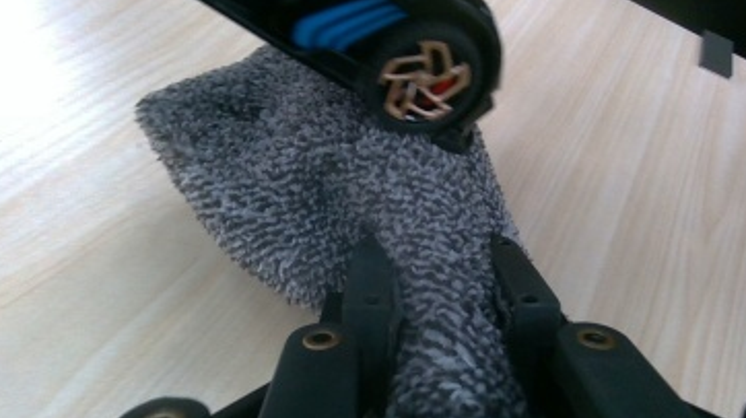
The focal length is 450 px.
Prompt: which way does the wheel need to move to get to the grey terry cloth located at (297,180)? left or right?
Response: Left.

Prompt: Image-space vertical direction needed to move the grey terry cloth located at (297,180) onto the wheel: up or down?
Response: Up.

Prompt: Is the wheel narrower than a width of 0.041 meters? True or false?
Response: True.

